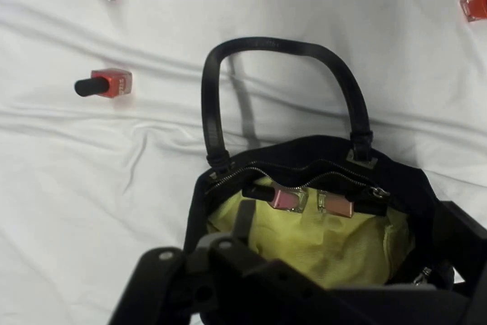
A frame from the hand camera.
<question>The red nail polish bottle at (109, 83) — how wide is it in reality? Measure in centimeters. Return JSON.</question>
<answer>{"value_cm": 3.2}</answer>
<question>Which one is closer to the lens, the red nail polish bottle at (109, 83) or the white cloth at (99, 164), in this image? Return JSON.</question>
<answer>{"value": "red nail polish bottle"}</answer>
